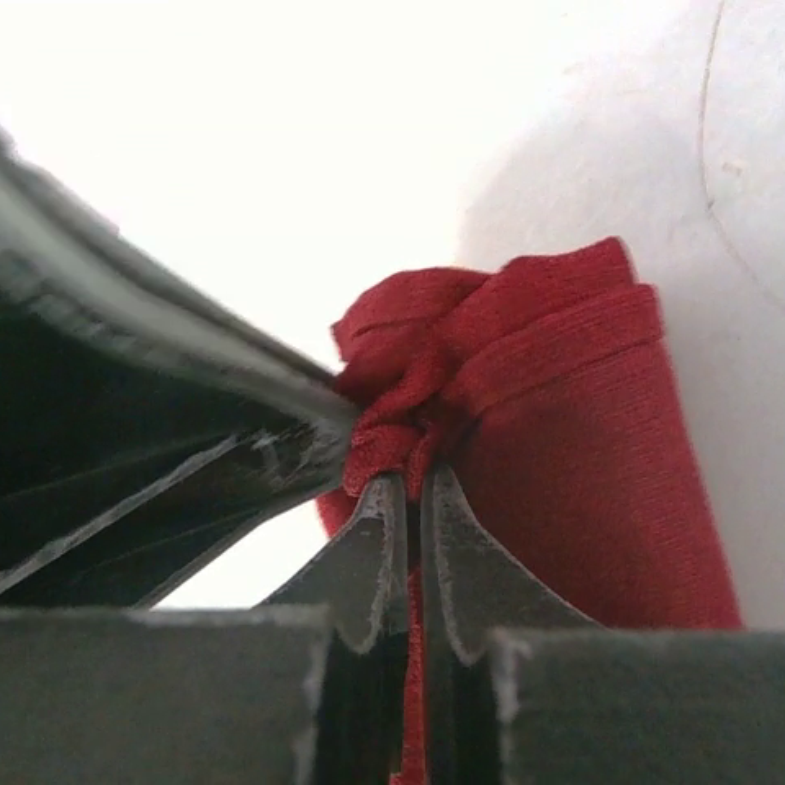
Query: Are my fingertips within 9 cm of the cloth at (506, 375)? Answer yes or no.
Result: Yes
